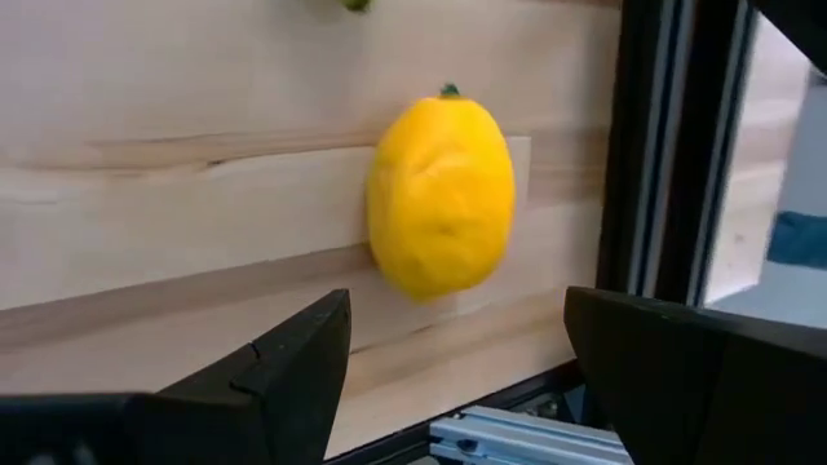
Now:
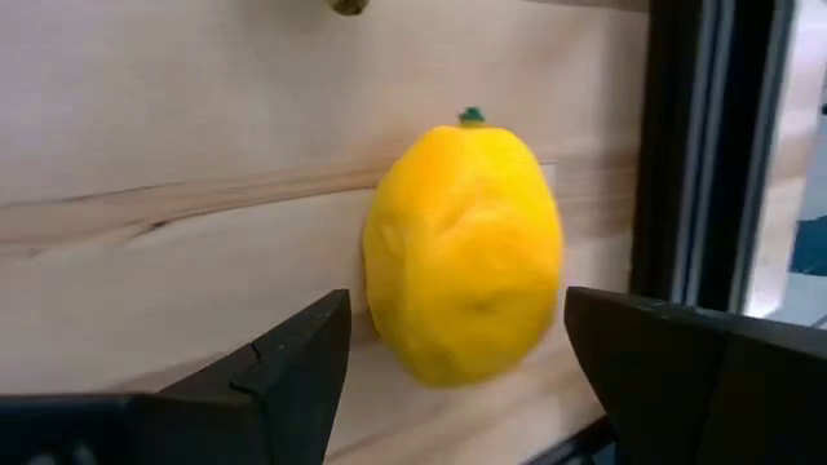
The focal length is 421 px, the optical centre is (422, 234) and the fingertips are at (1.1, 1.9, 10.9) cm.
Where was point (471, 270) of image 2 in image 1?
[438, 202]
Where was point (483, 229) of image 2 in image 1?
[449, 173]
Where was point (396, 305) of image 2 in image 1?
[384, 228]
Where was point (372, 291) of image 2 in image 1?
[371, 222]
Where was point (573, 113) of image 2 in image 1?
[552, 96]
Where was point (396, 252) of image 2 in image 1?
[385, 190]
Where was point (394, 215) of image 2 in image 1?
[385, 163]
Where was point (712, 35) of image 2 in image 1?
[672, 31]
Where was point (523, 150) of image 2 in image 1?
[488, 117]
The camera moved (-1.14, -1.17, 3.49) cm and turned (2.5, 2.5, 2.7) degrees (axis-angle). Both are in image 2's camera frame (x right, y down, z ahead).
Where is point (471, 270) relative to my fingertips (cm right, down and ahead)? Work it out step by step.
Same point in image 1: (438, 202)
Lens distortion: small
Corrected for the turn = (438, 202) rotated by (-2.5, -2.5, -2.7) degrees = (419, 220)
Parallax in x = 419 − 471 = -52 px
Pixels from centre = 419 − 422 = -3 px
Depth = (focal length × move right − pixels from centre × move ahead) / parallax = (421 × (-1.14) − (-3) × 3.49) / (-52) = (-479.94 − (-10.47)) / (-52) = -469.47 / (-52) = 9.0 cm
Right of the camera = (x − centre x) × depth / focal length = (471 − 422) × 9.0 / 421 = 1.0 cm
Down from the camera = (y − centre y) × depth / focal length = (270 − 234) × 9.0 / 421 = 0.8 cm
Offset = (right, down, depth) − fingertips = (1.0, 0.8, 9.0) − (1.1, 1.9, 10.9) = (-0.1, -1.1, -1.9) cm
Between the fingers? maybe
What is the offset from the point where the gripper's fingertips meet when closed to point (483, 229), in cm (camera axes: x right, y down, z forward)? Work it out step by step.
Same point in image 1: (449, 173)
Lens distortion: small
Corrected for the turn = (449, 173) rotated by (-2.5, -2.5, -2.7) degrees = (428, 191)
Parallax in x = 428 − 483 = -55 px
Pixels from centre = 428 − 422 = 6 px
Depth = (focal length × move right − pixels from centre × move ahead) / parallax = (421 × (-1.14) − 6 × 3.49) / (-55) = (-479.94 − 20.94) / (-55) = -500.88 / (-55) = 9.1 cm
Right of the camera = (x − centre x) × depth / focal length = (483 − 422) × 9.1 / 421 = 1.3 cm
Down from the camera = (y − centre y) × depth / focal length = (229 − 234) × 9.1 / 421 = -0.1 cm
Offset = (right, down, depth) − fingertips = (1.3, -0.1, 9.1) − (1.1, 1.9, 10.9) = (0.2, -2.0, -1.8) cm
Between the fingers? no
